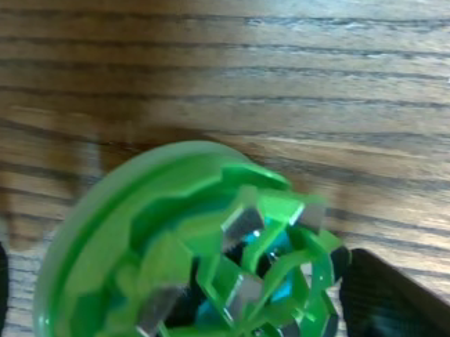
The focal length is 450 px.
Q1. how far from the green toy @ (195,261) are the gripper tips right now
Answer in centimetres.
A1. 2.1 centimetres

